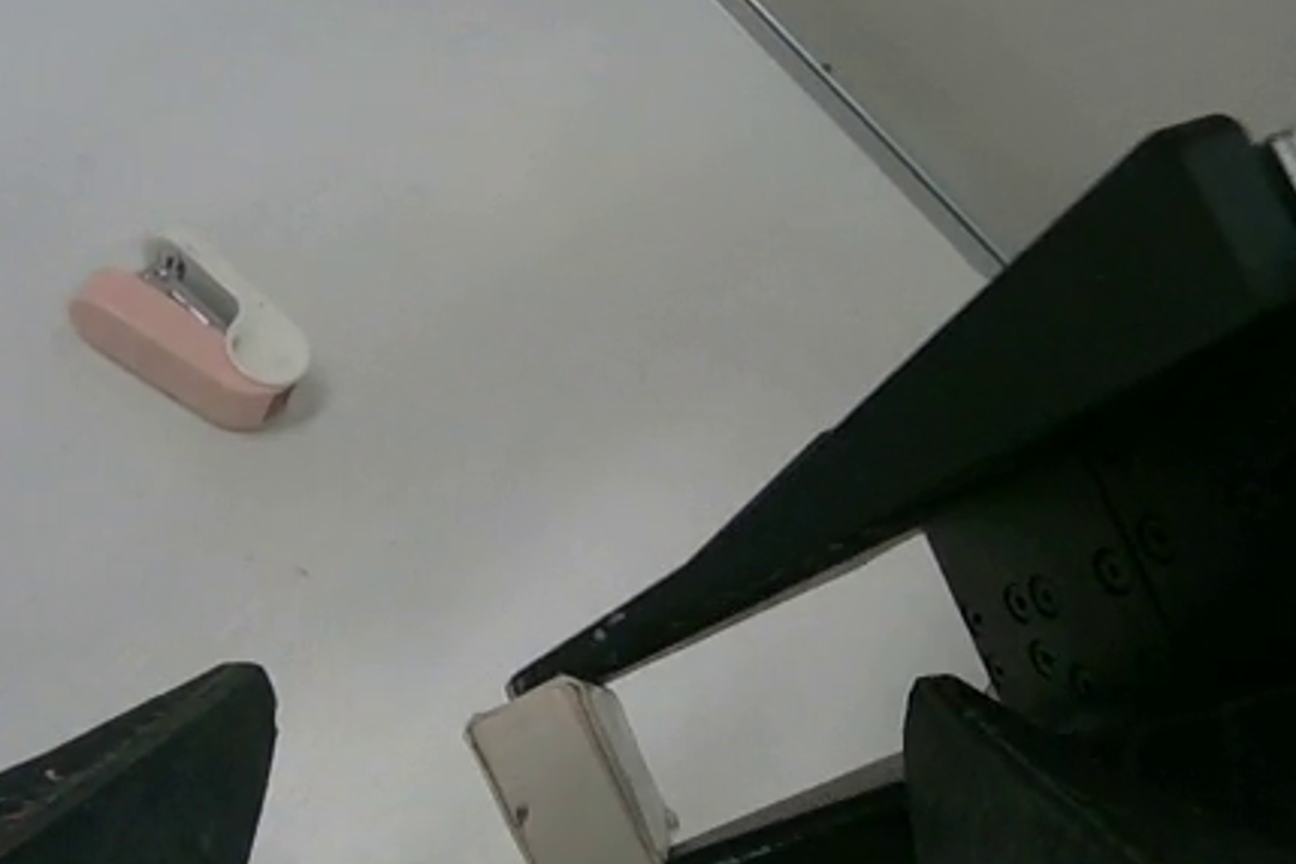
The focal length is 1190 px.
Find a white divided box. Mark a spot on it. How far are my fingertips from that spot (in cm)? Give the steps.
Where the fingertips would meet: at (581, 693), depth ~ 14.9 cm
White divided box: at (587, 814), depth ~ 15.3 cm
Ahead = object depth - fingertip depth = 15.3 - 14.9 = 0.4 cm
Right of the fingertips ~ 0.1 cm
Down from the fingertips ~ 1.6 cm
Straight-line distance = sqrt(ahead**2 + right**2 + down**2) = sqrt(0.4**2 + 0.1**2 + 1.6**2) = 1.7 cm
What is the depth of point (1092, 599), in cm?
16.9
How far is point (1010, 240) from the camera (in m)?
0.733
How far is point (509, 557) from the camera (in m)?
0.397
